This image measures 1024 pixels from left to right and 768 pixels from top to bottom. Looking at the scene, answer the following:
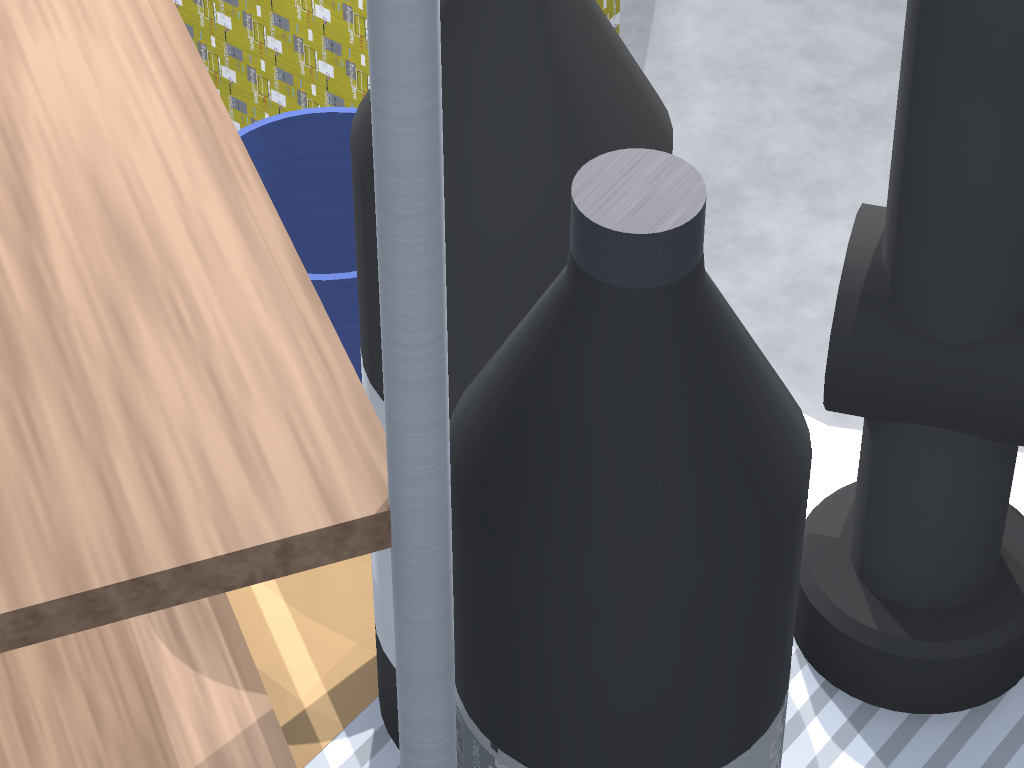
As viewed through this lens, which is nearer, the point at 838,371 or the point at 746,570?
the point at 746,570

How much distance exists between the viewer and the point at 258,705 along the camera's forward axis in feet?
2.953

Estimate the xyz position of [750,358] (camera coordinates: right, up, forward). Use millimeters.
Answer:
(55, 6, 649)

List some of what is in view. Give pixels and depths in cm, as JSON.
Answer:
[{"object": "bottle", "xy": [627, 505], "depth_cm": 63.6}]

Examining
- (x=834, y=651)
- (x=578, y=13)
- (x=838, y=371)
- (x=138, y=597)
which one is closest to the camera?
(x=138, y=597)

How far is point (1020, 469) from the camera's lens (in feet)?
7.450

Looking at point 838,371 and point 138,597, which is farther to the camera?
point 838,371

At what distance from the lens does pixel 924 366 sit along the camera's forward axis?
822 millimetres

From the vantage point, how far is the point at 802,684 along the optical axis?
922 mm

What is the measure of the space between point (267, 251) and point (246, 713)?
10.16 inches

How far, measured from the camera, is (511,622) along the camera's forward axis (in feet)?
2.187

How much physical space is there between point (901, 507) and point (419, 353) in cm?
32.9

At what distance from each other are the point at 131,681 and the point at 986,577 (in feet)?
0.915

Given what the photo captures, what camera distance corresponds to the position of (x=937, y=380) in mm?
823

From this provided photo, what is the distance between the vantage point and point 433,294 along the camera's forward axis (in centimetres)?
57.0

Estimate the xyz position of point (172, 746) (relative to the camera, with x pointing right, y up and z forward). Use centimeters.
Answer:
(-10.8, -11.5, 88.8)

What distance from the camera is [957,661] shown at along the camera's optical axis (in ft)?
2.922

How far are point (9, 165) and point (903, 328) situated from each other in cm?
27.1
